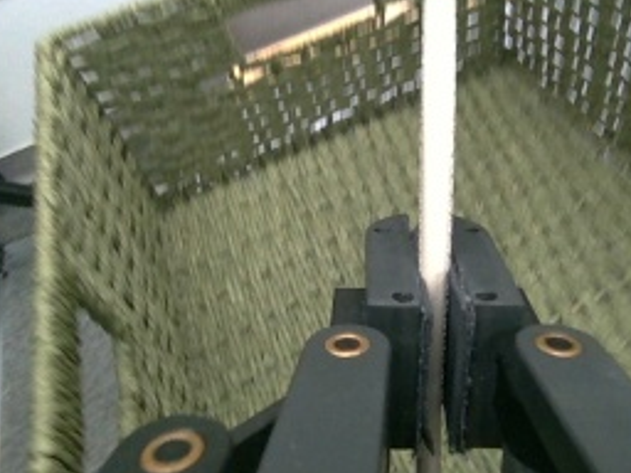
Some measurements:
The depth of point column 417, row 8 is 0.31 m.
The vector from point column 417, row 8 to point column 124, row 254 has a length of 0.21 m.
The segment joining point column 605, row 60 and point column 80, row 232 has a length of 0.25 m.
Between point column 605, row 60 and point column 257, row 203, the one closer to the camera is point column 605, row 60.
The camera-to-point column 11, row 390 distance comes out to 1.14 m.
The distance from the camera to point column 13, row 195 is 1.26 m.
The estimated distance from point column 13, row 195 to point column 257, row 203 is 1.13 m.
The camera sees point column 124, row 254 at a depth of 0.24 m.
